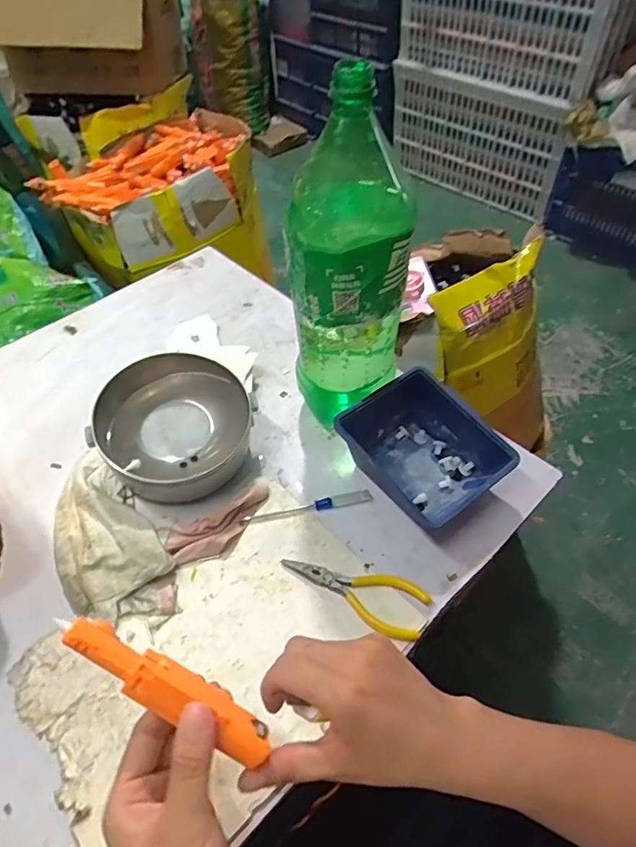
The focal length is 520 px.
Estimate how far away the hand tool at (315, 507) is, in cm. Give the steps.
Edges: (242, 522), (372, 495)
Physical span across the line of sight: about 12.9 cm
Span in the image = sqrt((372 - 242)^2 + (522 - 495)^2) = 133 px
Distance = focal length * physical span / span in the image = 520 * 12.9 / 133 = 50.4 cm
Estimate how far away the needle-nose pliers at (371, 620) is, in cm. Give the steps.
Edges: (281, 561), (420, 636)
Physical span across the line of sight: about 13.7 cm
Span in the image = sqrt((420 - 281)^2 + (636 - 561)^2) = 158 px
Distance = focal length * physical span / span in the image = 520 * 13.7 / 158 = 45.1 cm
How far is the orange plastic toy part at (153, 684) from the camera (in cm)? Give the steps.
Edges: (64, 629), (270, 750)
Physical span across the line of sight: about 12.5 cm
Span in the image = sqrt((270 - 64)^2 + (750 - 629)^2) = 239 px
Distance = focal length * physical span / span in the image = 520 * 12.5 / 239 = 27.2 cm
